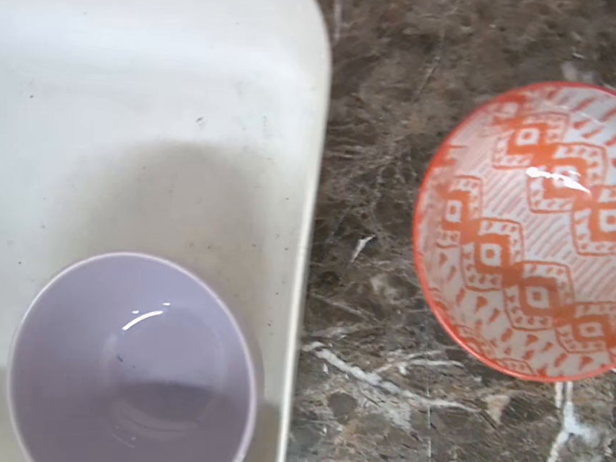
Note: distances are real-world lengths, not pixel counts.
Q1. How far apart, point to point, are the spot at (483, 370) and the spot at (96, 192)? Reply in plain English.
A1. As the crow flies, the spot at (483, 370) to the spot at (96, 192) is 23.4 centimetres.

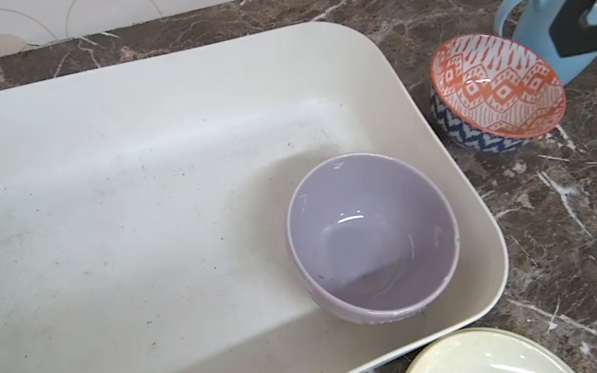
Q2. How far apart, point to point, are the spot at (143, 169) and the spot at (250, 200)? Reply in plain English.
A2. As the crow flies, the spot at (143, 169) to the spot at (250, 200) is 9.5 centimetres.

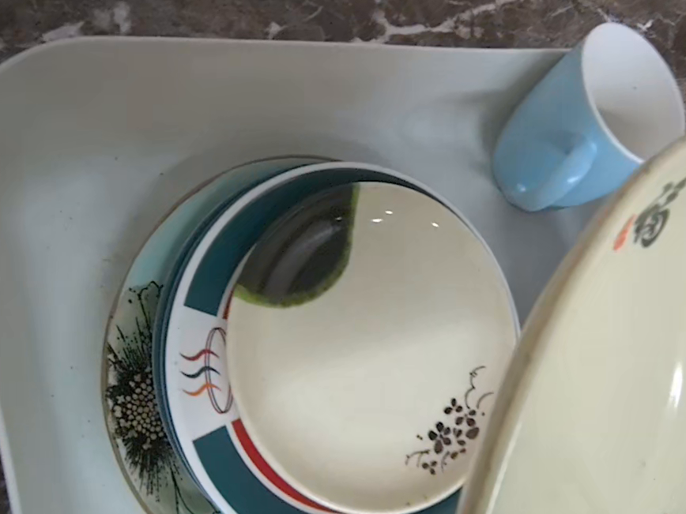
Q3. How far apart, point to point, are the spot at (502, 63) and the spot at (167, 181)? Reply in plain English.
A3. As the crow flies, the spot at (502, 63) to the spot at (167, 181) is 18.9 centimetres.

